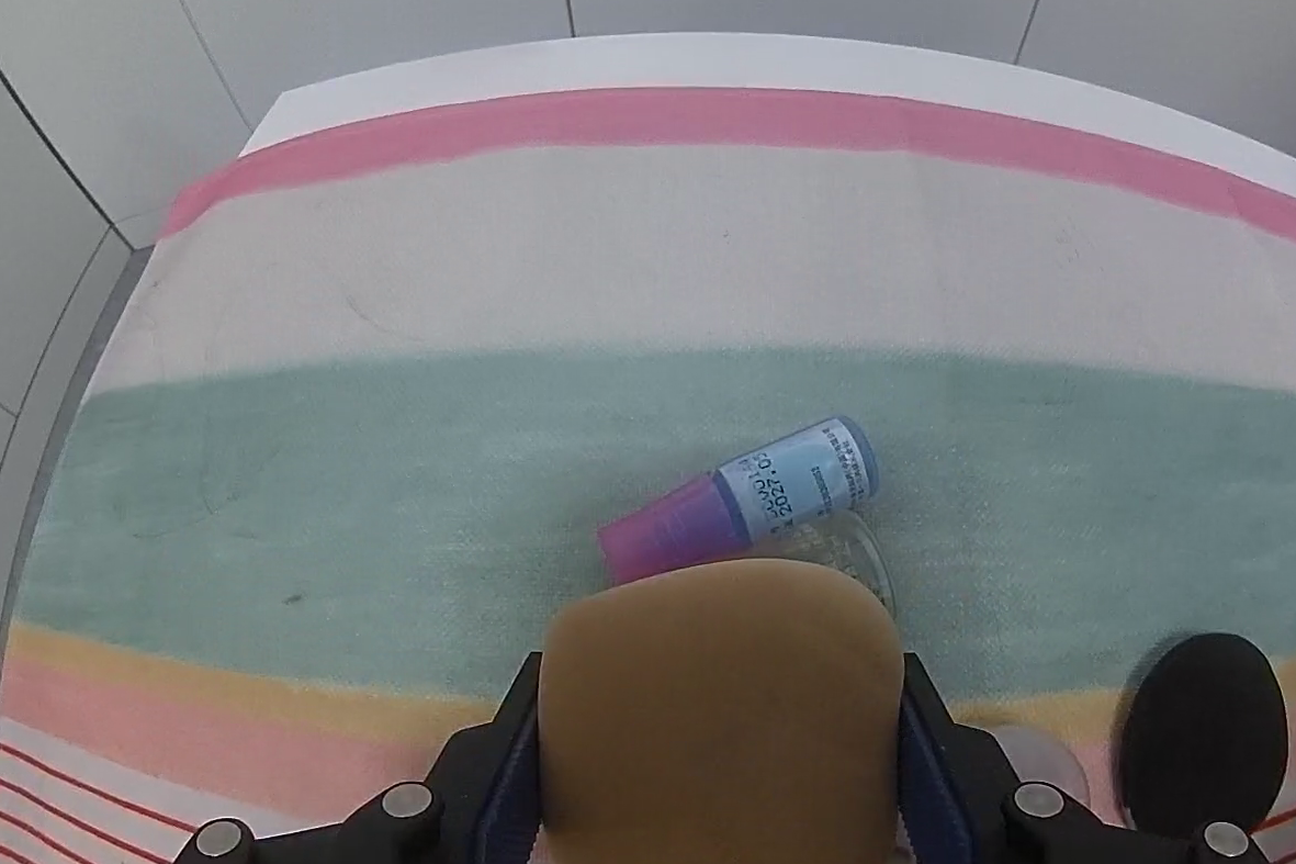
> What is the longest dimension of the blue-and-white label at x=810, y=473, in centimeters? Just the number.
2.8
> quick check: the tan makeup sponge at x=719, y=710 or the striped cloth at x=1151, y=399 closer to cam?
tan makeup sponge
